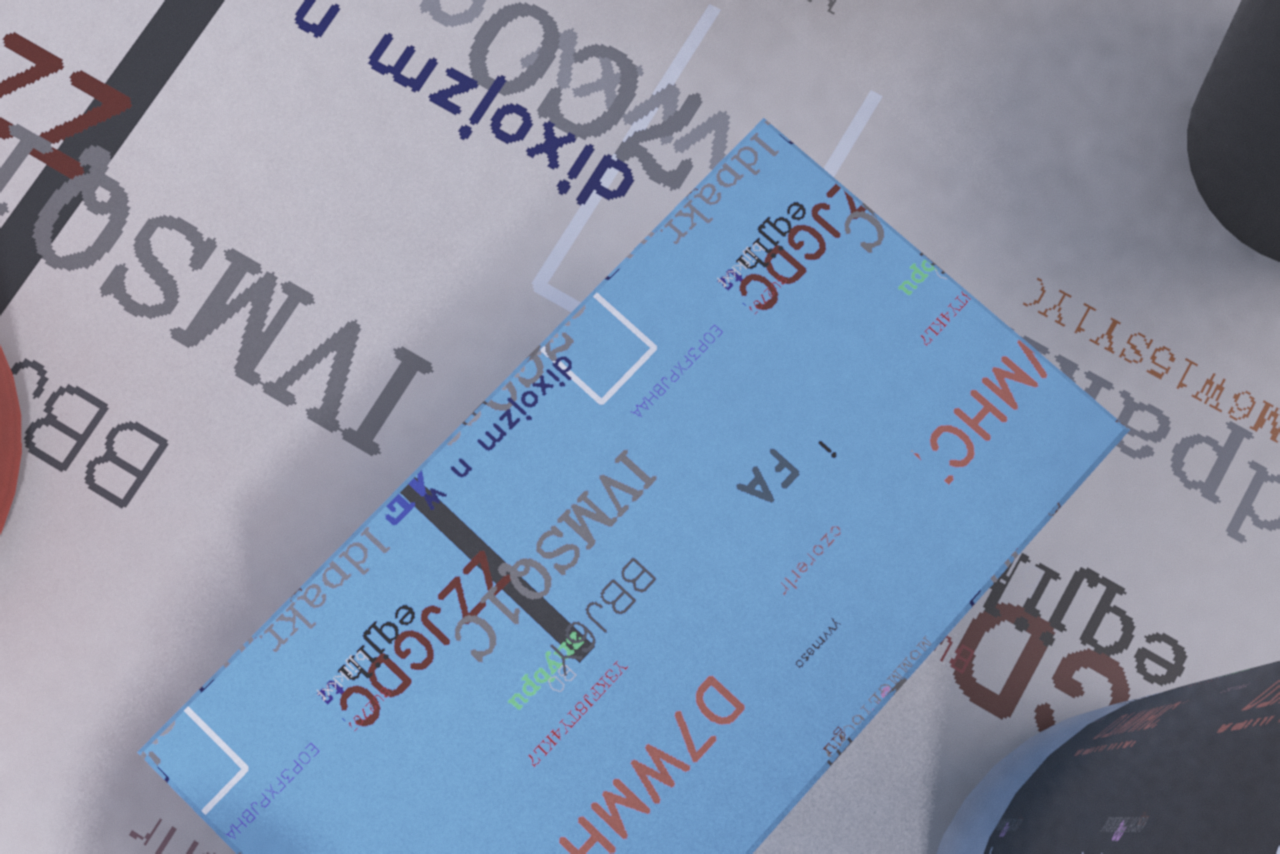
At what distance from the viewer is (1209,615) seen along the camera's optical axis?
0.292 metres

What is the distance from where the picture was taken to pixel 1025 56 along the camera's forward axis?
0.318 meters

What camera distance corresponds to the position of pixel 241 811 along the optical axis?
211 mm

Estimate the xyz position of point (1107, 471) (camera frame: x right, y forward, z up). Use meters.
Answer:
(0.085, 0.299, -0.008)

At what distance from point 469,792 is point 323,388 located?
0.368 ft

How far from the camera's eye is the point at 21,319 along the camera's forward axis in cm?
30.6

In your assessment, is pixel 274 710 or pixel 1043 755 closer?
pixel 274 710

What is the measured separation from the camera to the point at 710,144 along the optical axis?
1.029 ft

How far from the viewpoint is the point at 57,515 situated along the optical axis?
0.297 m

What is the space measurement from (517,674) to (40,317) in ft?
0.466

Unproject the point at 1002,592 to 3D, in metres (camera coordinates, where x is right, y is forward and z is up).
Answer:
(0.064, 0.294, -0.029)

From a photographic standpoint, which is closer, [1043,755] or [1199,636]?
[1043,755]

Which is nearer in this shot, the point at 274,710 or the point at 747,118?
the point at 274,710

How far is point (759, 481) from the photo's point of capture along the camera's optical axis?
22.1 centimetres

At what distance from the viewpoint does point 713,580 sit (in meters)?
0.218

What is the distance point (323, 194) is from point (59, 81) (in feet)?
0.186

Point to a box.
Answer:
(655,553)

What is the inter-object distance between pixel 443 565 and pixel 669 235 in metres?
0.055
